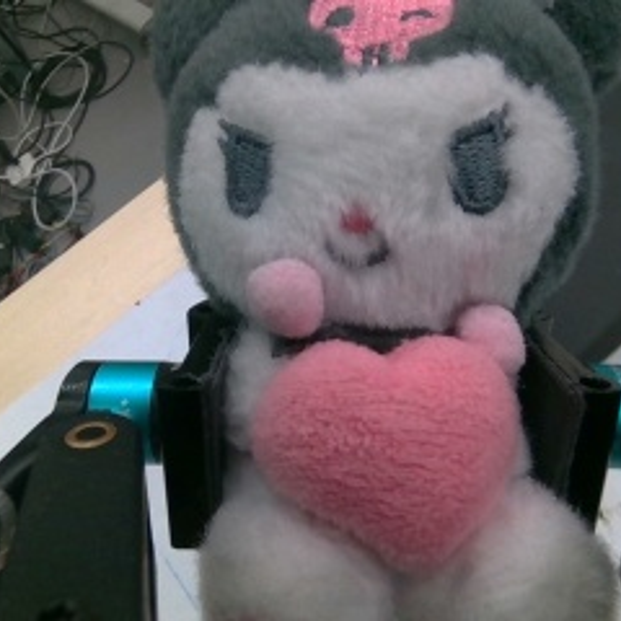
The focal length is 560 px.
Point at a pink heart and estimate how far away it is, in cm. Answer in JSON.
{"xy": [386, 433], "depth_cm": 5.3}
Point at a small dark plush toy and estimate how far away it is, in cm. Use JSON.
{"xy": [381, 174], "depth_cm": 6.0}
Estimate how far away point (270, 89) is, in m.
0.062
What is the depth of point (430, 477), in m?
0.053
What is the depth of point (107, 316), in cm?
35.0
